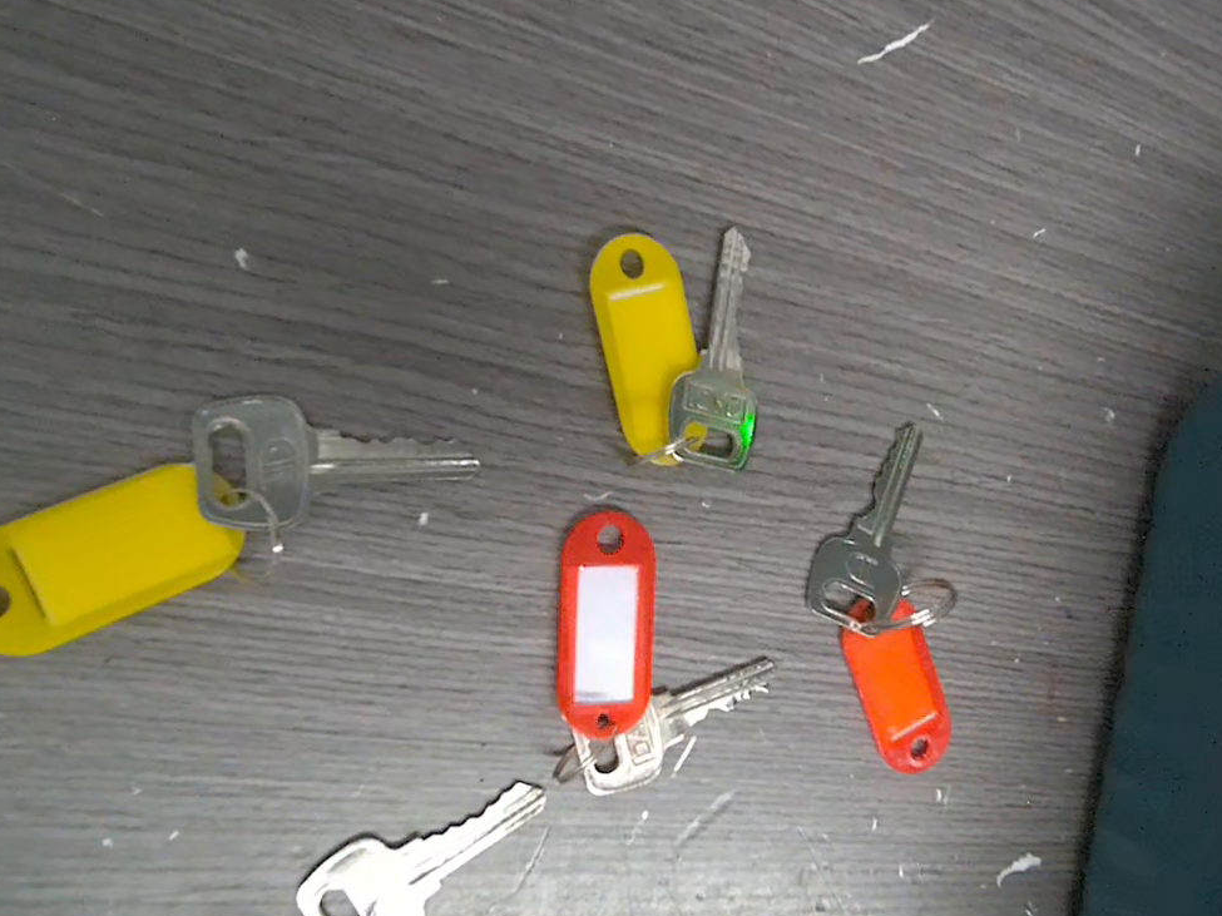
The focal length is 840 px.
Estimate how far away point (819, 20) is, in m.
0.20
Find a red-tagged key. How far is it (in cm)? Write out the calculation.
Position in the image: (613, 559)
Endpoints: (559, 623), (653, 626)
Span in pixels = √((653 − 559)² + (626 − 623)²) = 94 px
Real span ≈ 2.2 cm
Depth = focal length × real span ÷ span in pixels = 840 × 2.2 ÷ 94 = 19.7 cm
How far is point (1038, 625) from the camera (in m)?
0.24
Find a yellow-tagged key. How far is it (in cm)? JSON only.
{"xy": [94, 559], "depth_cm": 15.6}
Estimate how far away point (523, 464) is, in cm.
18.8
